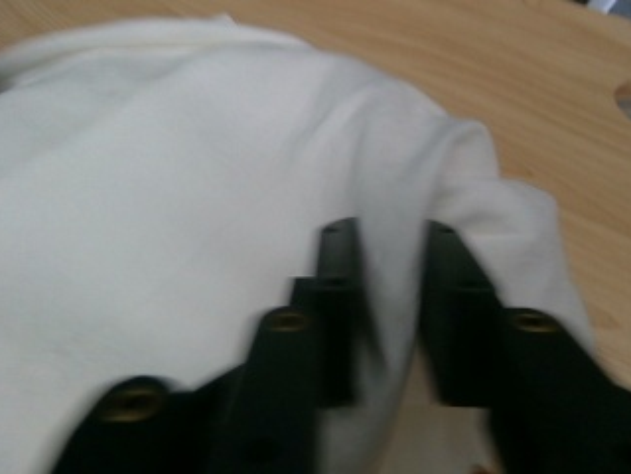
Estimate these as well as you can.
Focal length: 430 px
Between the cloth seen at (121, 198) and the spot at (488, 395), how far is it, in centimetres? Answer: 16.0
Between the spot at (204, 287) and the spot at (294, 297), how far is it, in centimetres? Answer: 9.3
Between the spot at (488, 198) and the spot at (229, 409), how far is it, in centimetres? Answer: 12.3
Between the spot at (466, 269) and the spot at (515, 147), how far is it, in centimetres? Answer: 19.6
